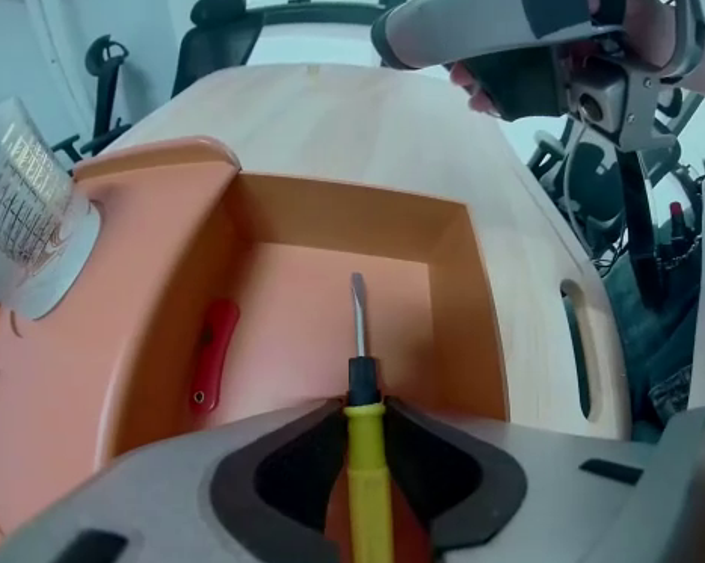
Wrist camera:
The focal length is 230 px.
> Need to know if pixel 403,119 is further from the camera than pixel 517,305.
yep
> Need to know if pixel 273,106 is further from the camera than pixel 533,310.
yep
> Need to know if pixel 426,95 is further from the camera than pixel 440,212.
yep
> Tell me how far it is between pixel 426,95 and pixel 424,308.
It comes to 482 mm.
> If I'm looking through this camera, how far away is pixel 424,308?
About 139 mm from the camera.
